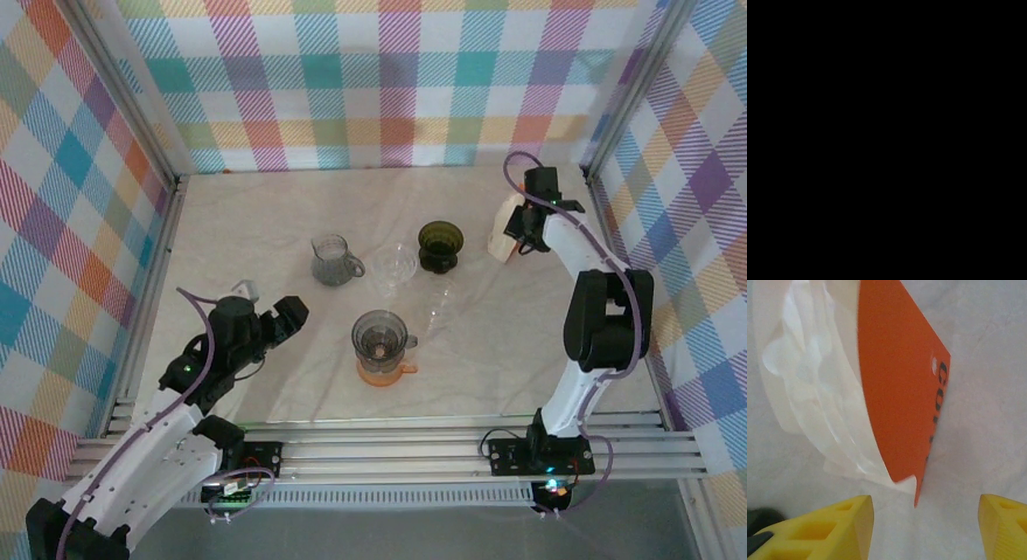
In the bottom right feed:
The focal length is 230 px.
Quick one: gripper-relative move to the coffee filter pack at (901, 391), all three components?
Left 0.011 m, up 0.037 m, forward 0.035 m.
